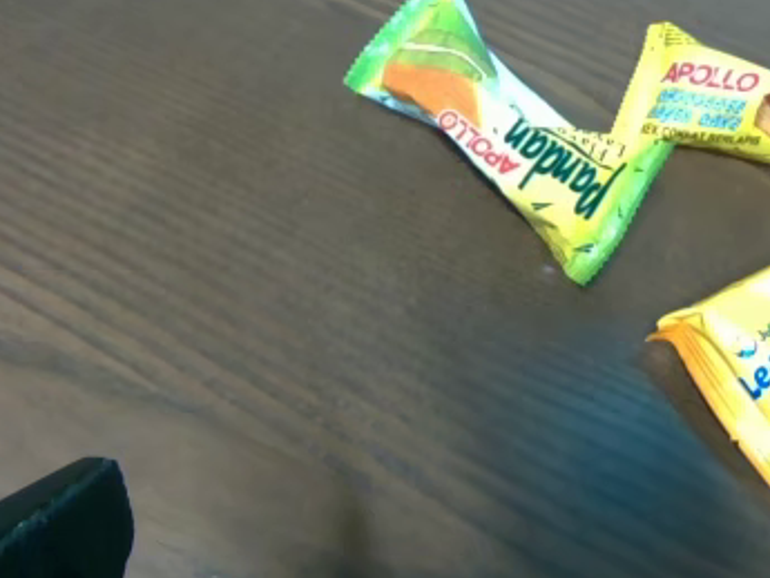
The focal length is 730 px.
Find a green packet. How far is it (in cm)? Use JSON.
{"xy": [572, 175], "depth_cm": 24.0}
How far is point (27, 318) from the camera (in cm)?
21.2
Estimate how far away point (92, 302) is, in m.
0.22
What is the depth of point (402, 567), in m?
0.19
